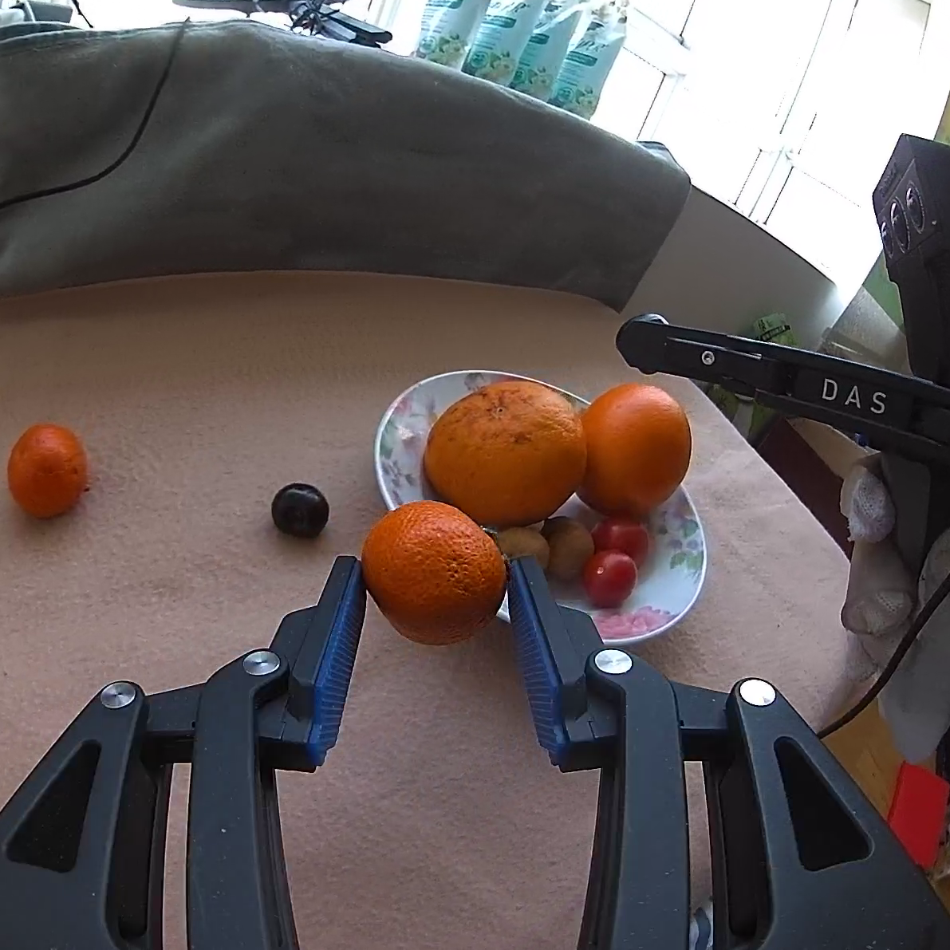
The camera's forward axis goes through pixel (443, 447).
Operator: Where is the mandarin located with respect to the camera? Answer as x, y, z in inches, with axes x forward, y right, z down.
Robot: (4.0, 0.0, 1.1)
